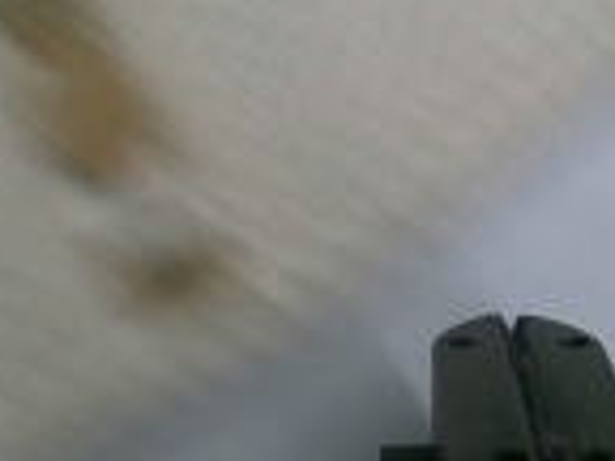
Q: What's the depth to pixel <335, 121> in inches?
A: That's 5.3 inches.
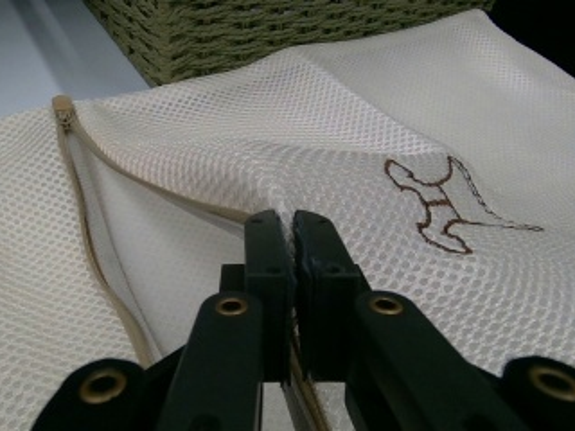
Q: What's the depth to pixel <335, 343> in inches?
A: That's 3.1 inches.
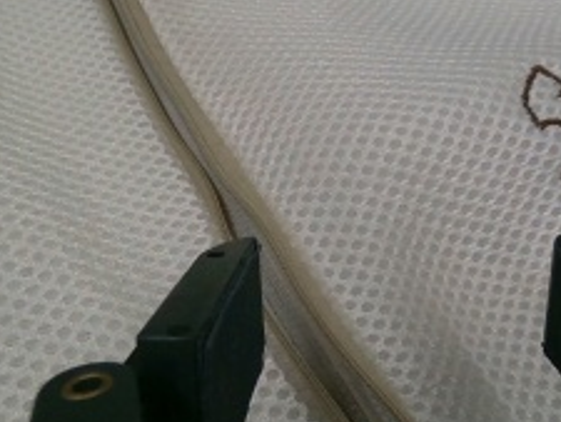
Q: What's the depth to pixel <51, 335> in inches?
A: That's 4.9 inches.
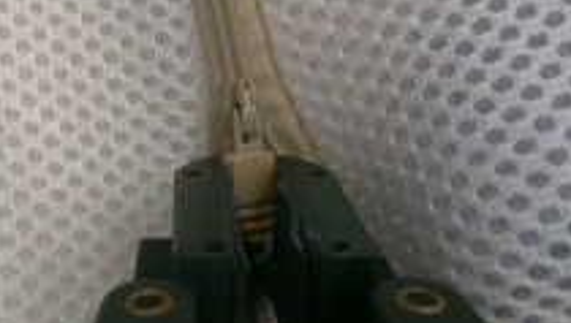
Q: What's the depth to pixel <526, 210> in inches?
A: That's 3.6 inches.
